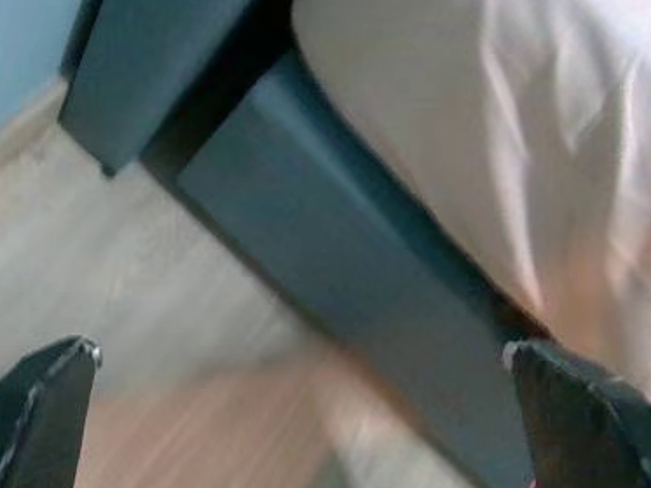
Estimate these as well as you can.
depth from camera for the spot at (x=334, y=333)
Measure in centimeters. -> ~71.8 cm
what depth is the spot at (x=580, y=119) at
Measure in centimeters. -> ~38.5 cm
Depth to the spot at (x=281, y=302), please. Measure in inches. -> ~29.3 in
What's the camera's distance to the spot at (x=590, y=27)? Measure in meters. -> ~0.362 m
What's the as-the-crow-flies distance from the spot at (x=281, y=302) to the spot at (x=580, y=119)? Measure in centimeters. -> ~42.1 cm
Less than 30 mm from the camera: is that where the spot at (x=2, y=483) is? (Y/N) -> N
